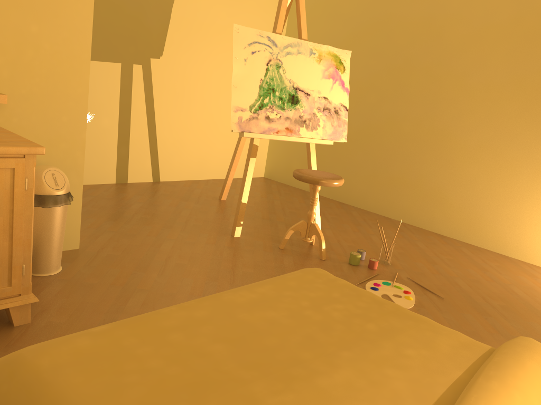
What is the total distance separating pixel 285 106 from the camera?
3406 mm

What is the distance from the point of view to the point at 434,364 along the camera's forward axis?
47.7 inches

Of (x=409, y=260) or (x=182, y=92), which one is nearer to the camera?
(x=409, y=260)

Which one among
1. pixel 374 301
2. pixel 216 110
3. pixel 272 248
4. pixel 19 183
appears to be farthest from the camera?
pixel 216 110

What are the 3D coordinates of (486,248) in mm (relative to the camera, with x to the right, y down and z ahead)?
(1874, 400, 4058)

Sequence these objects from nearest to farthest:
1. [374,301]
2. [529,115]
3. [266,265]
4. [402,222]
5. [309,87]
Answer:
[374,301], [266,265], [309,87], [529,115], [402,222]

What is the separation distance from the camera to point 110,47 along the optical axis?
395cm

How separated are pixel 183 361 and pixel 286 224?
111 inches

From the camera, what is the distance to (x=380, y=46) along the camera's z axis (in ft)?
15.1

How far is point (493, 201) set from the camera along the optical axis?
399 cm

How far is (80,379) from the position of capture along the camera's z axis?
0.94 meters

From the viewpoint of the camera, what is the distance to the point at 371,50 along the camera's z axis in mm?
4674

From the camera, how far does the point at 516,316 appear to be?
271cm

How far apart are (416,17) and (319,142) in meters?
1.76

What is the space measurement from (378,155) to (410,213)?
26.2 inches

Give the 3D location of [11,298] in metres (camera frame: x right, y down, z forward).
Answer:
(-0.99, 0.37, 1.80)

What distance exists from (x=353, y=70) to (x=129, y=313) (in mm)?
3637

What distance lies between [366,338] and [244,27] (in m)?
2.50

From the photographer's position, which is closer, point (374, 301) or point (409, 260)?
point (374, 301)

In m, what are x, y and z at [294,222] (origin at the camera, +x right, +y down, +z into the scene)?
(0.20, 0.17, 3.95)

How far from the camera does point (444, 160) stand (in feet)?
14.0

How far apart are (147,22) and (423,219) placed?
10.1 ft

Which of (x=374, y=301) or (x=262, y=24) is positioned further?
(x=262, y=24)
